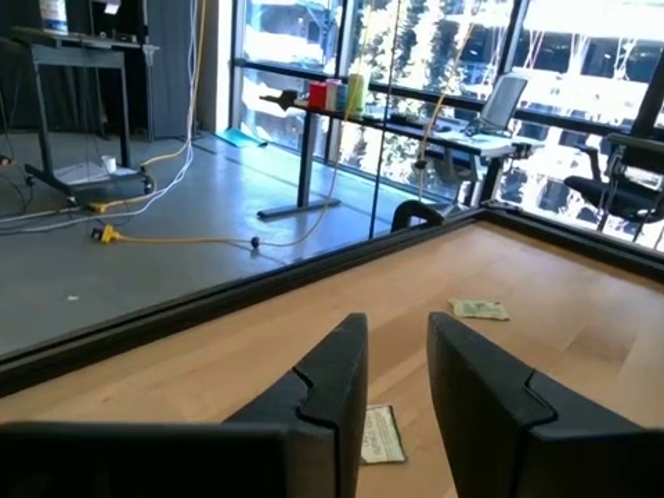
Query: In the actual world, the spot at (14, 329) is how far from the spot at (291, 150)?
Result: ~11.0 ft
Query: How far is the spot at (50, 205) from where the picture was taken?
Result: ~9.1 ft
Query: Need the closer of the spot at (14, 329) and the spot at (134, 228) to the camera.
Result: The spot at (14, 329)
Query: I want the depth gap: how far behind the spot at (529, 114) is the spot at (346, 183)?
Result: ~2.9 ft
